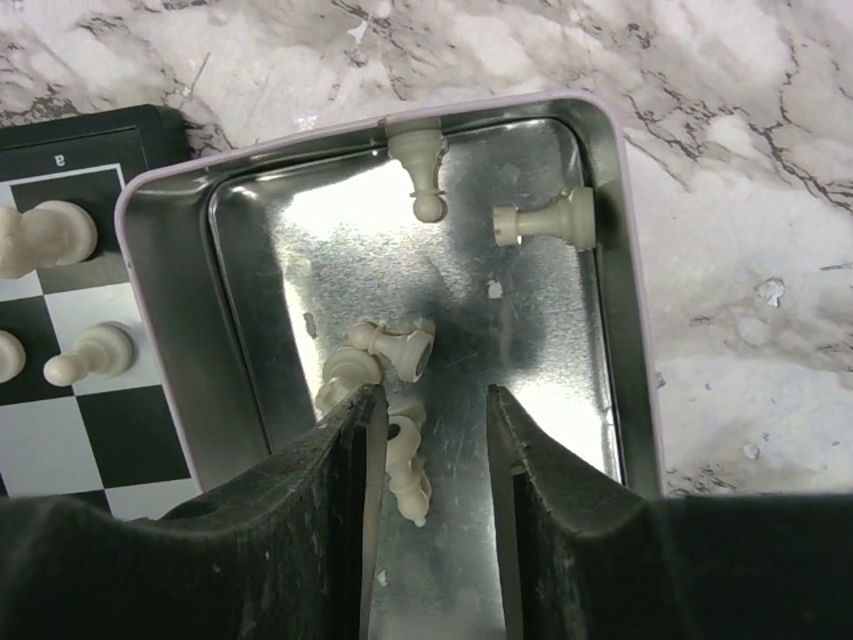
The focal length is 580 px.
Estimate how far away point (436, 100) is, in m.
0.169
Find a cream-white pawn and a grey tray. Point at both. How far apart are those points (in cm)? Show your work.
Cream-white pawn: pixel (100, 356), depth: about 16.4 cm
Grey tray: pixel (280, 250), depth: about 17.7 cm
Gap in the image plane: about 5.7 cm
Depth gap = 17.7 - 16.4 = 1.3 cm
Total distance = sqrt(gap in the image plane^2 + depth gap^2) = sqrt(5.7^2 + 1.3^2) = 5.8 cm
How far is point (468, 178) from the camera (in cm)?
17.0
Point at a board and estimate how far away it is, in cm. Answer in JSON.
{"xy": [17, 439], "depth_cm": 17.9}
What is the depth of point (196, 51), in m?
0.167
